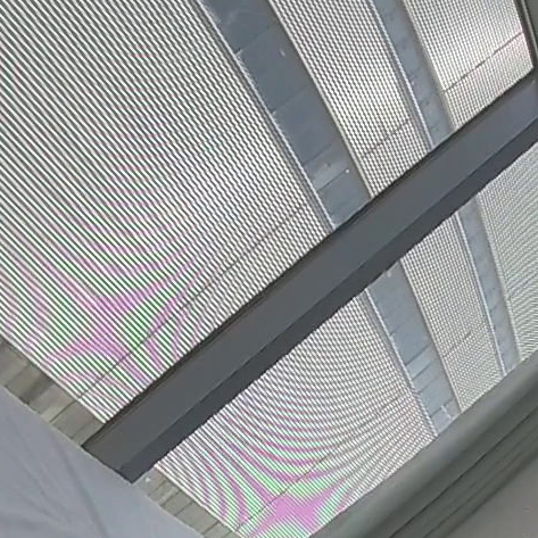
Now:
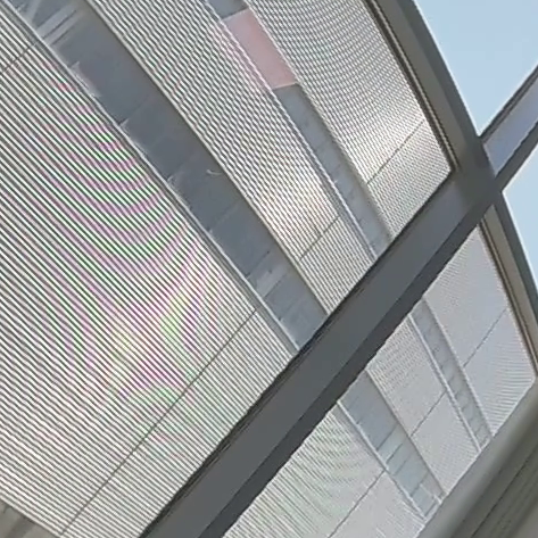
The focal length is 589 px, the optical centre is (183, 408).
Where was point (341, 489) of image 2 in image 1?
[355, 385]
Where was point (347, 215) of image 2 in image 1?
[411, 92]
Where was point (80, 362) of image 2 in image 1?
[98, 200]
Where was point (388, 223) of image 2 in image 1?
[454, 111]
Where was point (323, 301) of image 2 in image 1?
[370, 180]
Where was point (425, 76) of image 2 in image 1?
out of view
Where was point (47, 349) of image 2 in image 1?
[64, 181]
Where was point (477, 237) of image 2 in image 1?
out of view
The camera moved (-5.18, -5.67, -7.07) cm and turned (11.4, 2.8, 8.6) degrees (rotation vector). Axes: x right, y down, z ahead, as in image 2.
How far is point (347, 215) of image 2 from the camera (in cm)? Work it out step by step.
Same point in image 1: (411, 92)
Lens distortion: too large to triangulate
Estimated depth ≈ 155.1 cm
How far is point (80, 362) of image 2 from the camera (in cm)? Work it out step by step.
Same point in image 1: (98, 200)
Lens distortion: too large to triangulate
Estimated depth ≈ 131.3 cm
